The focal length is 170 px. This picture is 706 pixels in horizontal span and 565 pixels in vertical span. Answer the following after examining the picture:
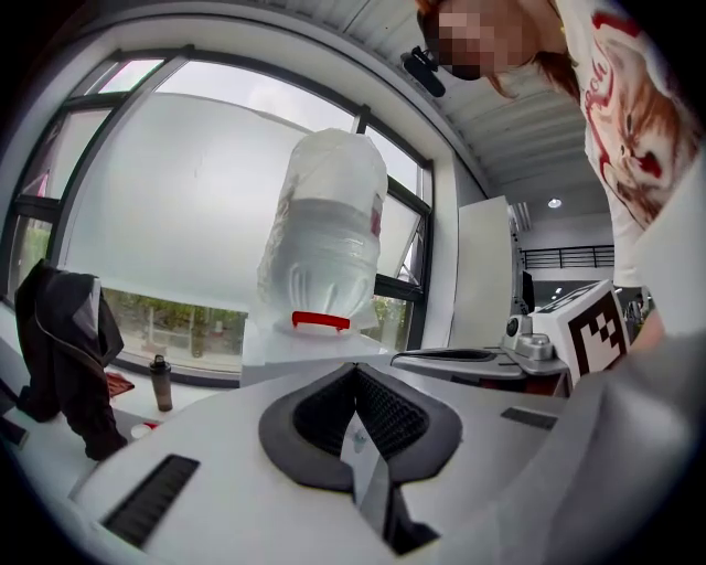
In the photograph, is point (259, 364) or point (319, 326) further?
point (319, 326)

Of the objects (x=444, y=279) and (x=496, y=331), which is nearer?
(x=496, y=331)

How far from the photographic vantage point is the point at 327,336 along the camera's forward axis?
306 millimetres

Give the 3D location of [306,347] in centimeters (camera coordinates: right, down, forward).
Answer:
(-7.6, 10.6, 25.1)

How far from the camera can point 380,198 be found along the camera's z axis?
35.8 centimetres

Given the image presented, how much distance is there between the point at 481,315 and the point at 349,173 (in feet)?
4.10

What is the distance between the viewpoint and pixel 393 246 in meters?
1.34

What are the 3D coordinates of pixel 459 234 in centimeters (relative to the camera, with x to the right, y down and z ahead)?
(89.1, -39.4, 124.2)

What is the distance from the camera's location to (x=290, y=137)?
2.854 ft

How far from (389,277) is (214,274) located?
43.49 inches

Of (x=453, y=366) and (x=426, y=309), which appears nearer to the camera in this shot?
(x=453, y=366)

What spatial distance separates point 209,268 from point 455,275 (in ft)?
5.43

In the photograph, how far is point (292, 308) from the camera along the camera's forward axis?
282mm

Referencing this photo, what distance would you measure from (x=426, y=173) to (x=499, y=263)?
1.25 meters

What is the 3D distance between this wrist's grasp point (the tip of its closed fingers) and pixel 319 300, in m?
0.20

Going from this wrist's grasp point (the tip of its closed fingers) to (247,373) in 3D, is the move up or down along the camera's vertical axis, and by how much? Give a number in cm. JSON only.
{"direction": "down", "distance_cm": 6.2}

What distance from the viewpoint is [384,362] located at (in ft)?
0.96

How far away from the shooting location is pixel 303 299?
0.929ft

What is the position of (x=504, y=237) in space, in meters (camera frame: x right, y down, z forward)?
(1.078, -0.310, 0.931)

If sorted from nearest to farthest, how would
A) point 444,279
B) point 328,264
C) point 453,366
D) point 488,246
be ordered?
point 453,366
point 328,264
point 488,246
point 444,279

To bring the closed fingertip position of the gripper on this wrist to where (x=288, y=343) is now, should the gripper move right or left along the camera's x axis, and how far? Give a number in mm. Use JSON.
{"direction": "left", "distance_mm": 114}

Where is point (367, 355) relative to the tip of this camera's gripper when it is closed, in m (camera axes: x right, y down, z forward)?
(0.016, 0.076, 0.163)

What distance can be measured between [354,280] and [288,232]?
0.504 ft

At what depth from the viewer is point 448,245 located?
131.8cm

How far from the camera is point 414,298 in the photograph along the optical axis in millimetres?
1375

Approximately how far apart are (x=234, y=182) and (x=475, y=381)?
1161mm

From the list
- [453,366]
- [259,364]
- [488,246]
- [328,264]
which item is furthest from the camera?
[488,246]
